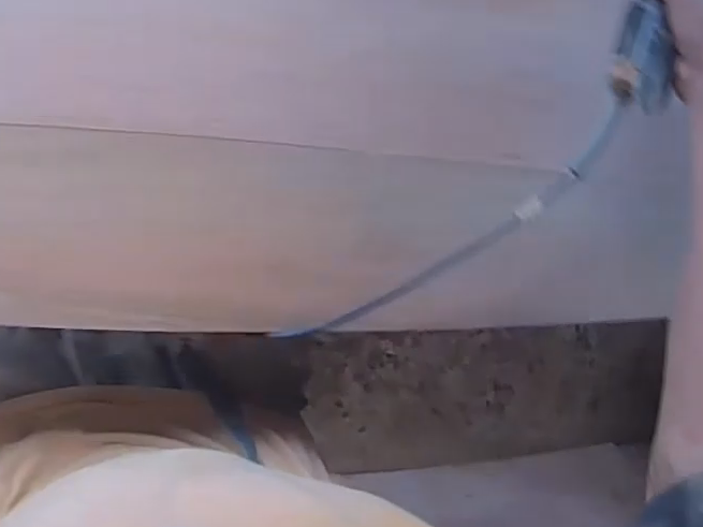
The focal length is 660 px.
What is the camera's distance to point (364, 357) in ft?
5.128

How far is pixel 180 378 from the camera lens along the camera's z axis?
68.7 centimetres

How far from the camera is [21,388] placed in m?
0.573

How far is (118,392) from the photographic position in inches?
24.02

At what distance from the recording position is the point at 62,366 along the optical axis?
0.620 meters

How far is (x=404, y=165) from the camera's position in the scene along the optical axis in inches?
18.38

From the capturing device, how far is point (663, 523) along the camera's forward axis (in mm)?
267
